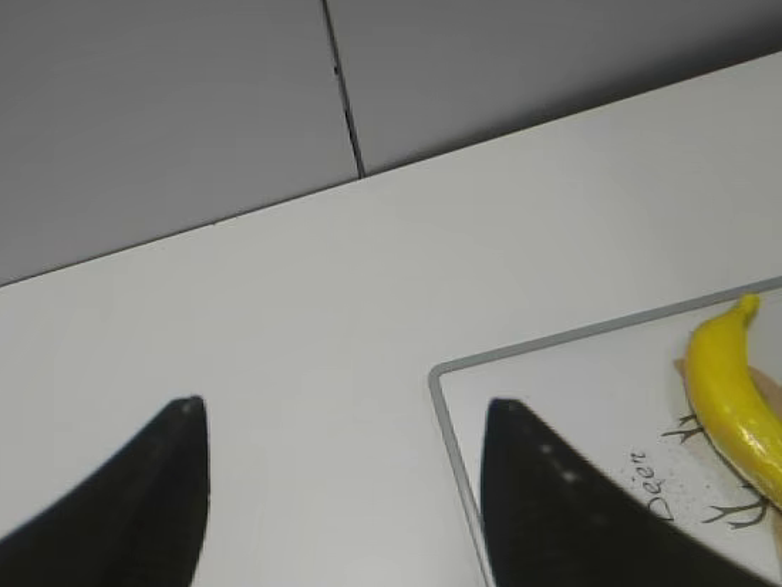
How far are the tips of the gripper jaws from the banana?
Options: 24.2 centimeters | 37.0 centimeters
37.0 centimeters
